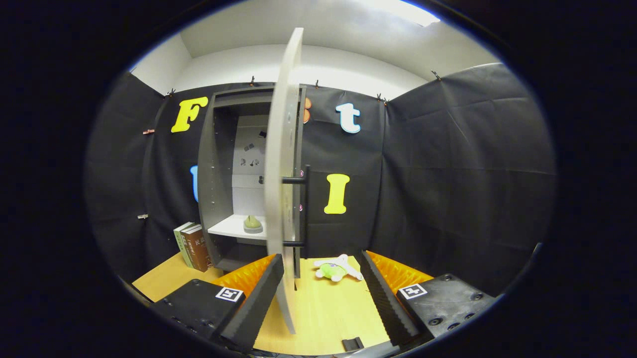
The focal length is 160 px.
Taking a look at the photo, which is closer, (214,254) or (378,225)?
(214,254)

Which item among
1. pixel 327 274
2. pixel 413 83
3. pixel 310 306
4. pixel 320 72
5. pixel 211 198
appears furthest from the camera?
pixel 413 83

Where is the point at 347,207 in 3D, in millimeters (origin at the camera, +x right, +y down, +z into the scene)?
(150, 154, 981)

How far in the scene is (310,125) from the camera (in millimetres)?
879

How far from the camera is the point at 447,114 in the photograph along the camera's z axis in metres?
0.558

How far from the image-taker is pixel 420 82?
1.180 metres

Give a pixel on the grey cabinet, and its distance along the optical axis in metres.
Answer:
[214,169], 0.553 metres

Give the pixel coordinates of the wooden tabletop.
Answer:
[323, 308]

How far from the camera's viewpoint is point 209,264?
58.2 centimetres

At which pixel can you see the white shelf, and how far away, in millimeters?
(230,227), 557 millimeters

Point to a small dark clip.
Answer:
(352,343)

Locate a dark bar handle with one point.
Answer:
(306,214)

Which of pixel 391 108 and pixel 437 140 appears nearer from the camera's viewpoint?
pixel 437 140

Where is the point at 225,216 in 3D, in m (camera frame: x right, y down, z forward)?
(-0.458, 0.167, 0.659)

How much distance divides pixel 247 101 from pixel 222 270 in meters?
0.867

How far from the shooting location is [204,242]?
1.939 feet

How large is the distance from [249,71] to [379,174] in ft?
4.075

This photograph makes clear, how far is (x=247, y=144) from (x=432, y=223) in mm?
1055

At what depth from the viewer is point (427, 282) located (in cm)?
6.8

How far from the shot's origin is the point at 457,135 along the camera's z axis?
0.527m

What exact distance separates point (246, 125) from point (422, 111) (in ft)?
3.231

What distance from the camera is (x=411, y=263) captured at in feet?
2.416
